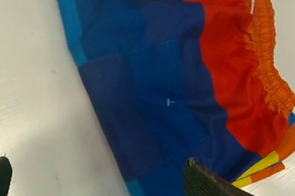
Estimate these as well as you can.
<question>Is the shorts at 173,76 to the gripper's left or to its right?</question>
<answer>right</answer>
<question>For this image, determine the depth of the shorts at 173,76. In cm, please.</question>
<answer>roughly 35.9 centimeters</answer>
